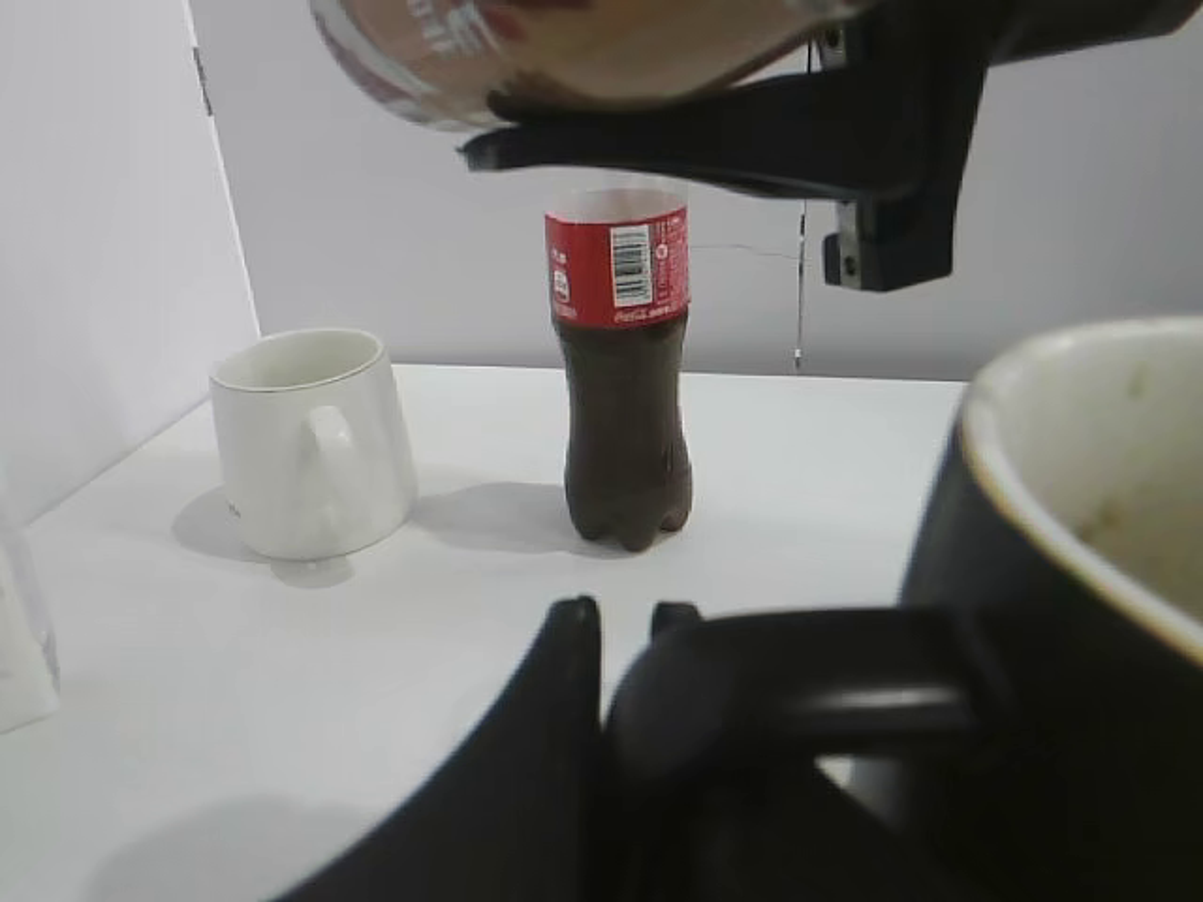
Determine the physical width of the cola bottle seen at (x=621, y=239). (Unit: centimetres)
5.0 centimetres

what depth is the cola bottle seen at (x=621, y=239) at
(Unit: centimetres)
37.4 centimetres

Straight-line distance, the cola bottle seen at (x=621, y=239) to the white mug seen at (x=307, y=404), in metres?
0.158 metres

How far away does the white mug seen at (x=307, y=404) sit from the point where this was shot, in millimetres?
411 millimetres

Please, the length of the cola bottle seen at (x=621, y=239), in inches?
6.4 inches

